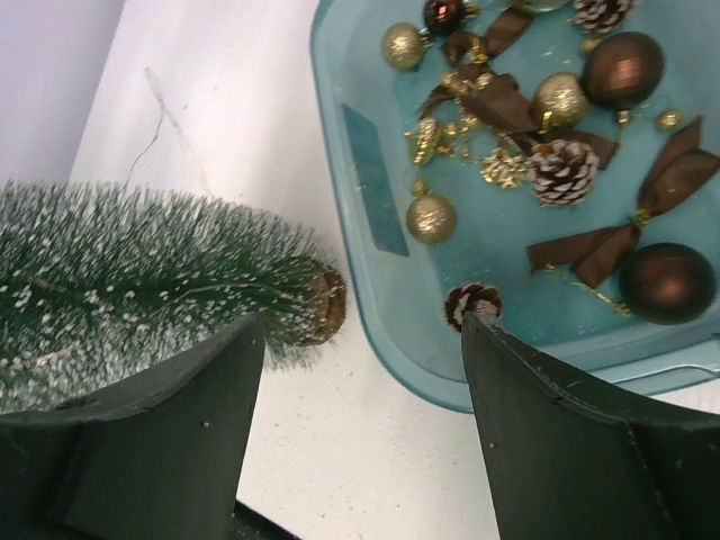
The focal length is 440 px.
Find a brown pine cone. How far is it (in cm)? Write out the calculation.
Position in the image: (480, 298)
Endpoints: (445, 311), (501, 298)
Size in the image = √((501 − 445)² + (311 − 298)²) = 57 px
True size ≈ 3.9 cm
Depth = focal length × true size ÷ size in the image = 440 × 3.9 ÷ 57 = 30.1 cm
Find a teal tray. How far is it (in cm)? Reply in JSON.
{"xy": [403, 278], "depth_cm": 31.6}
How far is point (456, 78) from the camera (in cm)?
35.0
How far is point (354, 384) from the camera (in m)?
0.37
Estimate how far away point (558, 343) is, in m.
0.29
